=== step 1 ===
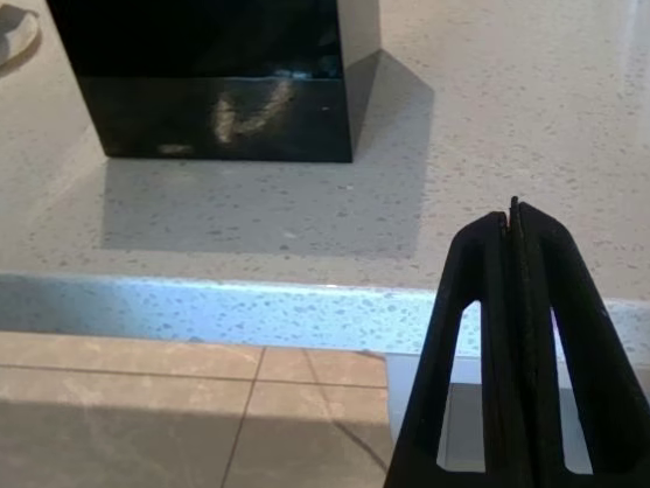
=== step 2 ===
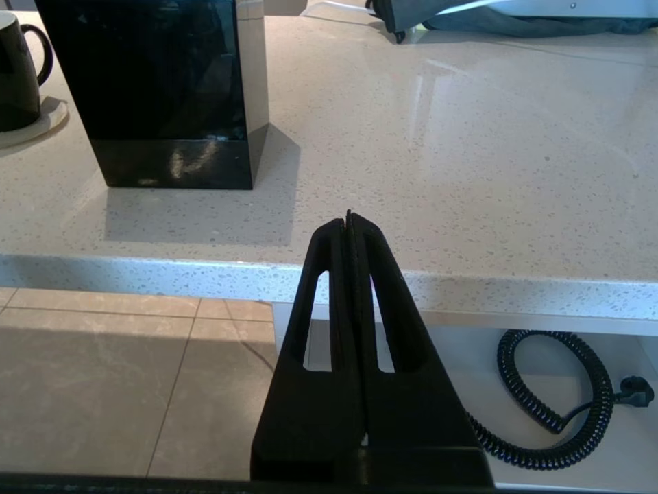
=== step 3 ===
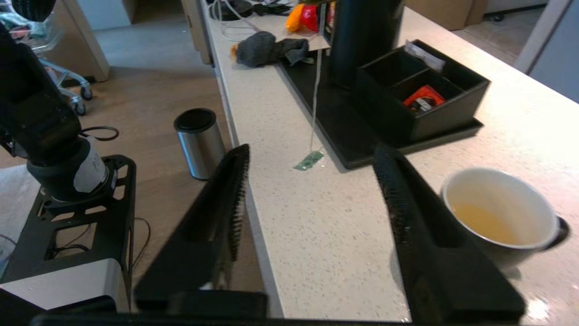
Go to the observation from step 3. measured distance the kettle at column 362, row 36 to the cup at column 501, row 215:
359 mm
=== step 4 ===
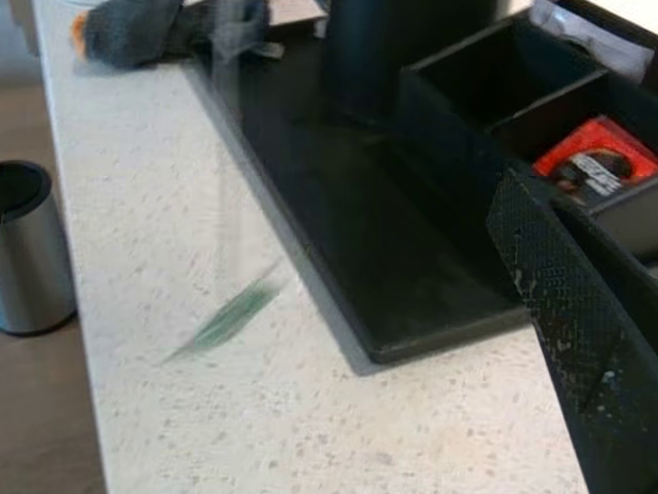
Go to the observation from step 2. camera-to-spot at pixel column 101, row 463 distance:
1034 mm
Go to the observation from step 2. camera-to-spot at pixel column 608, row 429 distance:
659 mm
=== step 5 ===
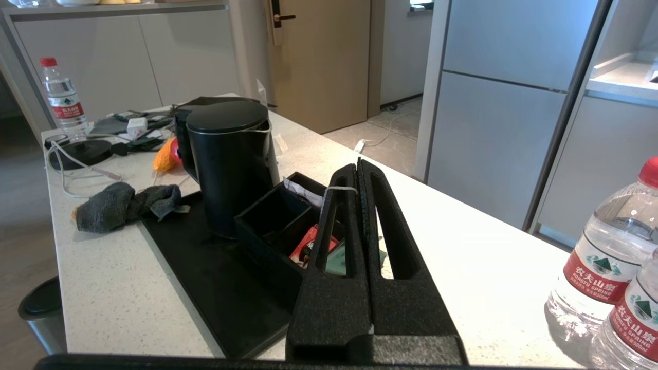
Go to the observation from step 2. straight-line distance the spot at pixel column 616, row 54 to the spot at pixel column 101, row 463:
1307 mm
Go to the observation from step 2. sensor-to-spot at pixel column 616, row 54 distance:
630 mm
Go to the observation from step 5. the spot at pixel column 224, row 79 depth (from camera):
2123 mm
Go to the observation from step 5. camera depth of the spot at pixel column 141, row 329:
398 mm
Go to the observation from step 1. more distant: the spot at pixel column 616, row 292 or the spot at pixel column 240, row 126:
The spot at pixel column 240, row 126
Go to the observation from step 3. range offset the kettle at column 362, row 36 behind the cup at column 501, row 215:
218 mm
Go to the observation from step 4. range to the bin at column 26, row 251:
1289 mm
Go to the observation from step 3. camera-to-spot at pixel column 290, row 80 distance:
595 mm
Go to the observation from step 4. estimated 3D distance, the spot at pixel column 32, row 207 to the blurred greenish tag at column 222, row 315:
1019 mm
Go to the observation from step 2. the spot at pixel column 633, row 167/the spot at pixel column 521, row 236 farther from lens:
The spot at pixel column 633, row 167
